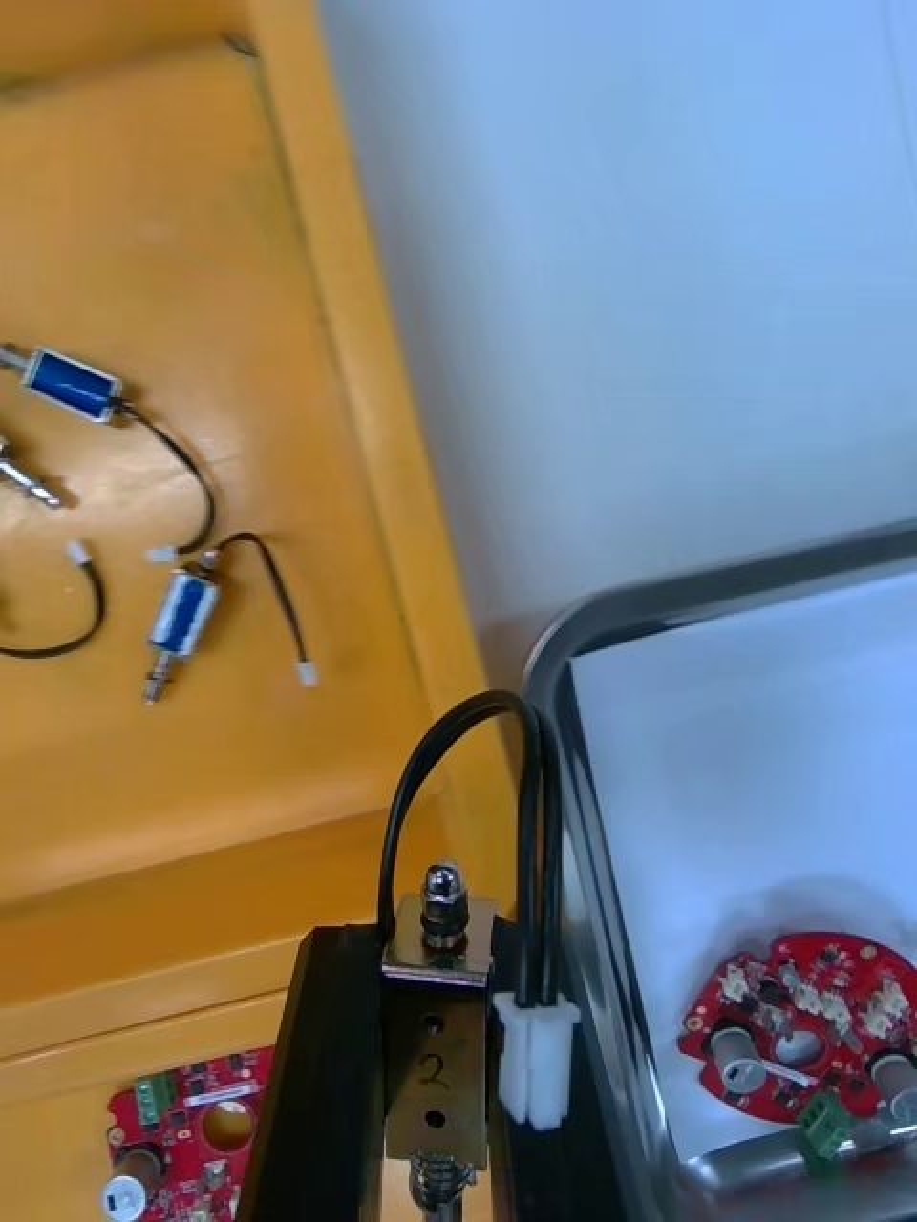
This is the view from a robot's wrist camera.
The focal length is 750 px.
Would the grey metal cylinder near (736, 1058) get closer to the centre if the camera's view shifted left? no
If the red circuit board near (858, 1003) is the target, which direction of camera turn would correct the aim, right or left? right
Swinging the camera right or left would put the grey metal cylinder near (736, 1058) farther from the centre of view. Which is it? left
